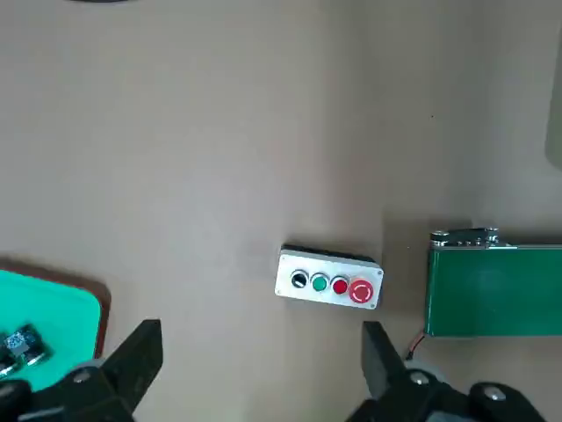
Measured at the fingertips, my distance to the round red button at (362, 289) is 408 millimetres.
The control box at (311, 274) lies roughly 403 millimetres from the fingertips.
